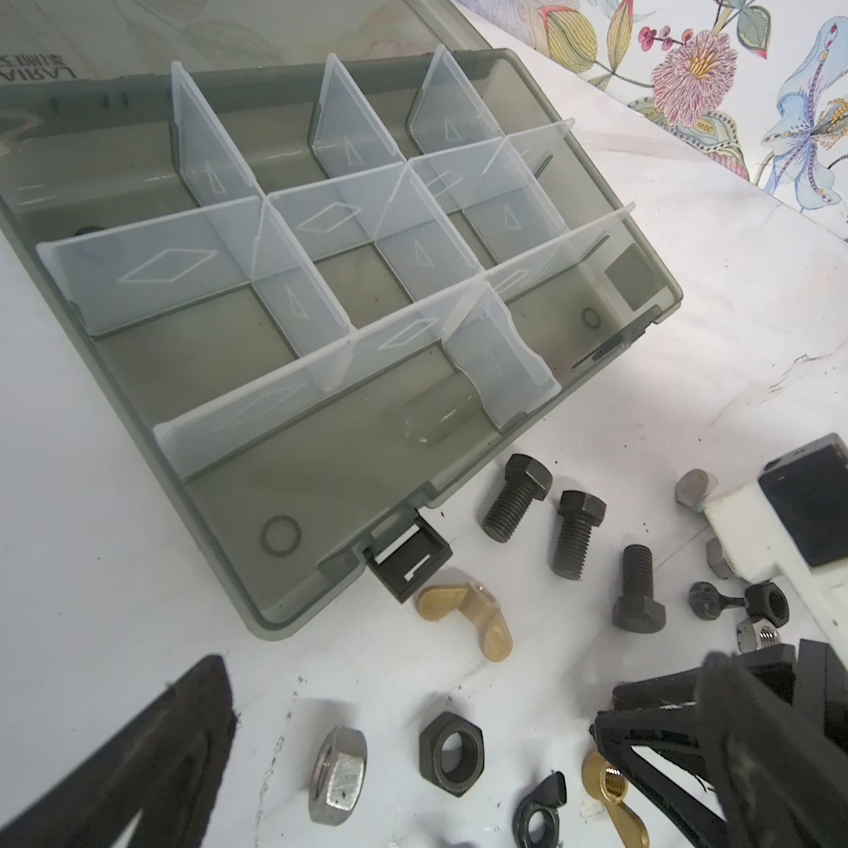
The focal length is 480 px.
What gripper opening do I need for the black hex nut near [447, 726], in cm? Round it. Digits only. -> 3
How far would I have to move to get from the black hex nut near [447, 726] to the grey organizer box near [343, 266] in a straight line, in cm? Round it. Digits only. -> 21
